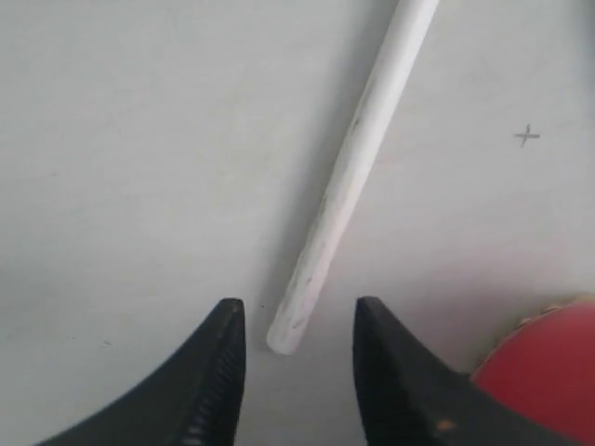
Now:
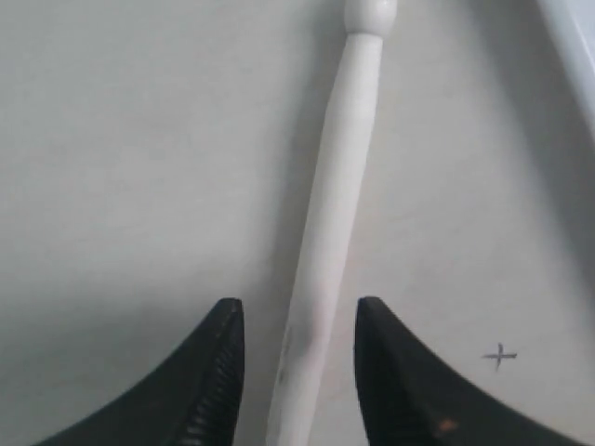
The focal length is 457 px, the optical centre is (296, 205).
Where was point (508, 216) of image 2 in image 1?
[555, 15]
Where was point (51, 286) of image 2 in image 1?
[165, 37]
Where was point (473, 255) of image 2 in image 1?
[523, 44]
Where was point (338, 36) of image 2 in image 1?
out of view
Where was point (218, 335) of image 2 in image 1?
on the gripper
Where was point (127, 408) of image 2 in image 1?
on the gripper
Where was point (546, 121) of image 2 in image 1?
out of view
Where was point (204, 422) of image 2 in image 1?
on the gripper
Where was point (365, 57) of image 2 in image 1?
out of view
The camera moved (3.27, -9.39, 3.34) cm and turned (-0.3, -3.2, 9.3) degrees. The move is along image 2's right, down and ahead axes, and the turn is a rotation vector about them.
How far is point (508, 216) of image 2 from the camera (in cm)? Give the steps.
Same point in image 1: (555, 15)
Lens distortion: small
With the camera's turn undone = (555, 15) rotated by (0.3, 3.2, -9.3) degrees = (554, -37)
Parallax in y = -37 - 216 = -253 px
Pixels from centre = -37 - 205 = -242 px
Depth = (focal length · move down - pixels from centre · move ahead) / parallax = (457 · (-9.39) - (-242) · 3.34) / (-253) = (-4291.23 - (-808.28)) / (-253) = -3482.95 / (-253) = 13.8 cm
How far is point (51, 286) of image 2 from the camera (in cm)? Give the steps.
Same point in image 1: (165, 37)
Lens distortion: small
With the camera's turn undone = (165, 37) rotated by (0.3, 3.2, -9.3) degrees = (167, 58)
Parallax in y = 58 - 286 = -228 px
Pixels from centre = 58 - 205 = -147 px
Depth = (focal length · move down - pixels from centre · move ahead) / parallax = (457 · (-9.39) - (-147) · 3.34) / (-228) = (-4291.23 - (-490.98)) / (-228) = -3800.25 / (-228) = 16.7 cm
